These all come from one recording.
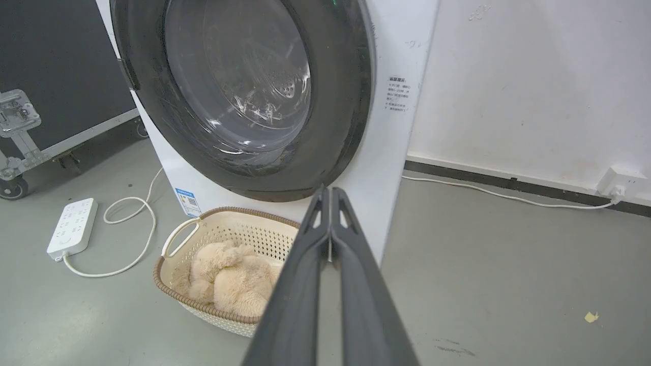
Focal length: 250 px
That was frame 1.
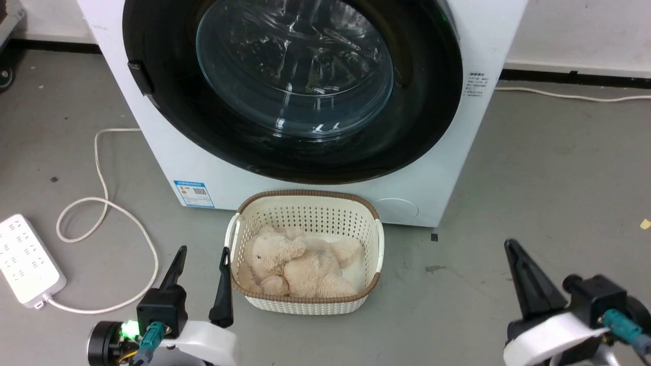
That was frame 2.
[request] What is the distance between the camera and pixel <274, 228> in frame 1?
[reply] 0.615 m.
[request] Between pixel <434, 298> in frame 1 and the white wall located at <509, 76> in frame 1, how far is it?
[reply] 0.663 m.
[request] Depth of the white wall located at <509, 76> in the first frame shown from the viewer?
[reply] 0.708 m.
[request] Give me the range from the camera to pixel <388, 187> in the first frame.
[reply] 0.437 m.
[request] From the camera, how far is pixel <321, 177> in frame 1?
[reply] 0.425 m.
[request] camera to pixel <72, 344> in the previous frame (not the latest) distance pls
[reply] 0.508 m.
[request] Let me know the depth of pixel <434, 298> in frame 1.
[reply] 0.594 m.
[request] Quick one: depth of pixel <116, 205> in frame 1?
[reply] 0.873 m.
